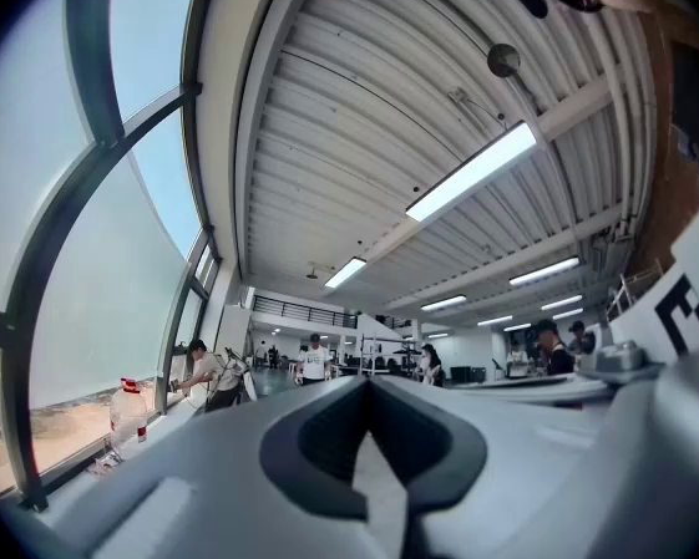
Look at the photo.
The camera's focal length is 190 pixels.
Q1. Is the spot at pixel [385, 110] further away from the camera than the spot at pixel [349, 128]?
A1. No.

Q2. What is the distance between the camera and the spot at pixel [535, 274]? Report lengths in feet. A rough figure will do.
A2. 7 feet.

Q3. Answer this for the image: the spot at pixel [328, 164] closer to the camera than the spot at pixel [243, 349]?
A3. Yes.

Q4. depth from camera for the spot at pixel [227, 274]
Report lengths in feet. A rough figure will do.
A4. 9 feet.

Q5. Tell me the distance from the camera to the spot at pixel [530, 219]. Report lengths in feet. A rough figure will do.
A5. 6 feet.

